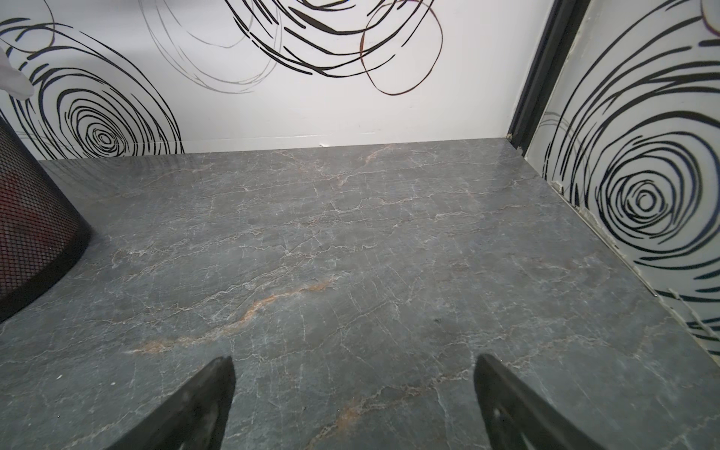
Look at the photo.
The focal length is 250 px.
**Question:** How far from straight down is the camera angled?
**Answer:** approximately 48°

